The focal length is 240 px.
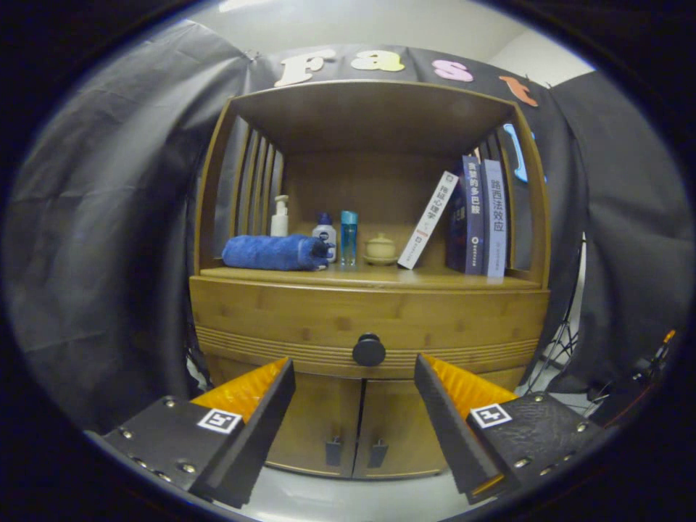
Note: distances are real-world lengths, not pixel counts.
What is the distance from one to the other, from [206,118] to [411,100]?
0.752 meters

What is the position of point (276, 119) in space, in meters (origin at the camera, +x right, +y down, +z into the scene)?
(-0.157, -0.355, 0.412)

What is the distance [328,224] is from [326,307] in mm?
357

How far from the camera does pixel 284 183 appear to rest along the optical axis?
66.8 cm

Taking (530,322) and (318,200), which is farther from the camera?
(318,200)

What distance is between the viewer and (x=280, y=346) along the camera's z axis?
0.294 metres

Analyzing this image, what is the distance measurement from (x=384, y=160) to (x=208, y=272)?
1.874 feet

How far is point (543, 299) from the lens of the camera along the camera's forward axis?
0.260m

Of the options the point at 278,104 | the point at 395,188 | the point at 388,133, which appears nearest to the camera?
the point at 278,104

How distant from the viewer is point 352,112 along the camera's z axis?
398 mm

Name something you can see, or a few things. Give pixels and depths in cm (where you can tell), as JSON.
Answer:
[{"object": "rolled blue towel", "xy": [273, 252], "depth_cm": 36.7}, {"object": "countertop", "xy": [386, 275]}, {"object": "small lidded pot", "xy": [380, 248], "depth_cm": 53.5}, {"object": "round dark knob", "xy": [368, 350], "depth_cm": 24.8}, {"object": "white pump bottle", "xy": [280, 216], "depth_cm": 57.2}]

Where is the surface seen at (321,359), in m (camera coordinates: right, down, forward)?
(-0.036, 0.149, 0.289)

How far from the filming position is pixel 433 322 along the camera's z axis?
0.275 metres

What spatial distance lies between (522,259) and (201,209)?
1.952ft

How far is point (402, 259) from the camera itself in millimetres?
474

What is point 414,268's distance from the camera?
0.502 m

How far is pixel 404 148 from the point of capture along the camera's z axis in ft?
1.905
